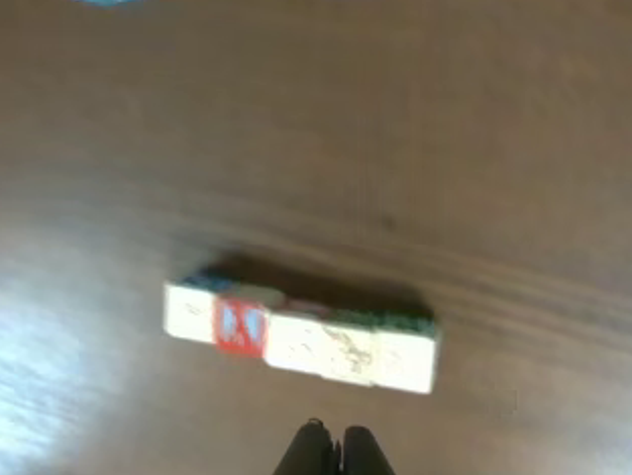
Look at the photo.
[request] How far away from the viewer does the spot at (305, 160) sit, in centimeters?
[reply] 36.8 cm
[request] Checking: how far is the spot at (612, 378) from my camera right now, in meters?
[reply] 0.340 m
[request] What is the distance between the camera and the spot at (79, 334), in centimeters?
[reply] 43.7 cm
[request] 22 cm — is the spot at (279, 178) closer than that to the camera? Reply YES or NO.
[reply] NO
